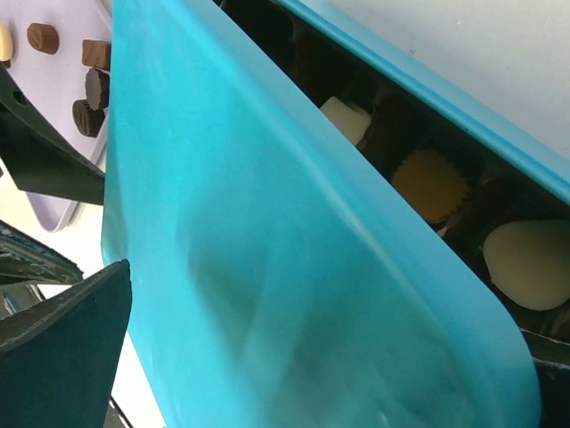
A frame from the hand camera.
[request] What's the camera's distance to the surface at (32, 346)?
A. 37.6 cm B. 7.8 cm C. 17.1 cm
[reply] B
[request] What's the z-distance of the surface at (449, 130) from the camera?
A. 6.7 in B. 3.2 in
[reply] A
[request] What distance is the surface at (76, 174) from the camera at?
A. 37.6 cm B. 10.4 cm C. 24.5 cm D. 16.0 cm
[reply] C
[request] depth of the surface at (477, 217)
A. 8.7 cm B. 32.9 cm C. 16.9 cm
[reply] C
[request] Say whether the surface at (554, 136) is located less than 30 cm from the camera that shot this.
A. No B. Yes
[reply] B
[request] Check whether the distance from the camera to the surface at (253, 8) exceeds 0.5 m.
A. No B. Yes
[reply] A
